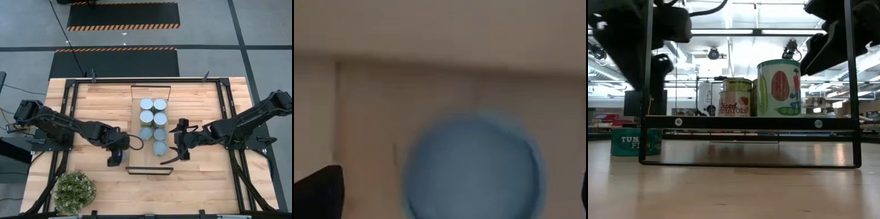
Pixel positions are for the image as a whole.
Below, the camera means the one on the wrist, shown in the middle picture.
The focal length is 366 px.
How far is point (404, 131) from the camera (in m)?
0.19
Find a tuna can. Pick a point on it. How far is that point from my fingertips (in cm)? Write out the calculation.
Where the fingertips would meet: at (472, 188), depth ≈ 11.0 cm
Tuna can: at (472, 183), depth ≈ 17.0 cm
Forward = object depth - fingertip depth = 17.0 - 11.0 = 6.0 cm
Right of the fingertips ≈ 0.6 cm
Down from the fingertips ≈ 0.8 cm
Straight-line distance = √(forward² + right² + down²) = √(6.0² + 0.6² + 0.8²) = 6.1 cm
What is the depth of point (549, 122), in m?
0.20
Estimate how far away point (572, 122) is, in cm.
19.6
